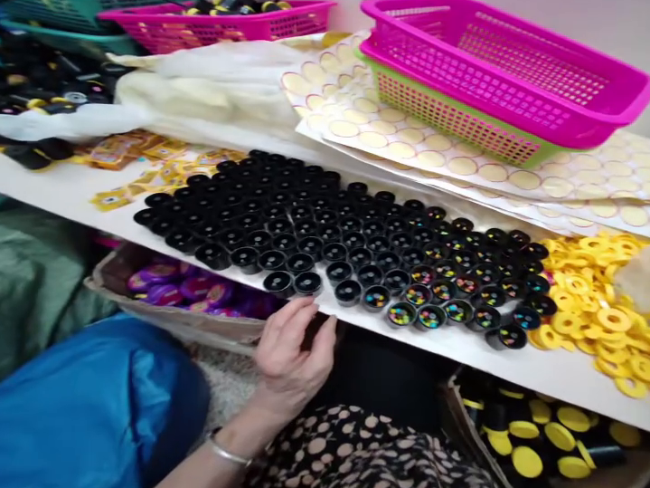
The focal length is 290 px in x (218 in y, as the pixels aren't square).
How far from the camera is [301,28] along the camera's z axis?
46.6cm

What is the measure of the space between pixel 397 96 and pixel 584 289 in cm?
41.9

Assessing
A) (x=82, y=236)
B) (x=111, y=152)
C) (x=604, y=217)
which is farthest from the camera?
(x=82, y=236)

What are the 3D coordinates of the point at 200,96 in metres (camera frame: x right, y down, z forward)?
(-0.192, -0.307, 0.465)

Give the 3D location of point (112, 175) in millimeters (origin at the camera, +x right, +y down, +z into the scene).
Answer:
(-315, -145, 509)

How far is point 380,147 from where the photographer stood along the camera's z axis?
0.362 m

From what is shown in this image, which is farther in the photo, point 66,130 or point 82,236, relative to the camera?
point 82,236

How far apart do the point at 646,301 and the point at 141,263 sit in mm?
752

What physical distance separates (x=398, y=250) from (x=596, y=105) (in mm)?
425

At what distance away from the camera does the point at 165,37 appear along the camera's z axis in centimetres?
49.1

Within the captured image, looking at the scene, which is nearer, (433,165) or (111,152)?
(433,165)

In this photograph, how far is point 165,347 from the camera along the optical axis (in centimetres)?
68.4

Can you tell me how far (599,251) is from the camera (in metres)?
0.299

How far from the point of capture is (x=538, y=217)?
33.7 cm

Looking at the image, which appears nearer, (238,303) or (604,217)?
(604,217)

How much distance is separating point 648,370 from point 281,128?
0.621 metres

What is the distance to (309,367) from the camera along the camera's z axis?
308 mm

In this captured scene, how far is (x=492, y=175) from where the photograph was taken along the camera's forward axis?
0.337m

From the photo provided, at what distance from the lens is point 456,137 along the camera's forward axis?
14.00 inches

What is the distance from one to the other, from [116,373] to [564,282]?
0.701 meters

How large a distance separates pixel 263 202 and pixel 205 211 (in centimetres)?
7.0

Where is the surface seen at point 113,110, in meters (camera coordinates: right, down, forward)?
(-0.301, -0.262, 0.467)

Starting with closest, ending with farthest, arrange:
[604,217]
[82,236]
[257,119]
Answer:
[604,217] → [257,119] → [82,236]
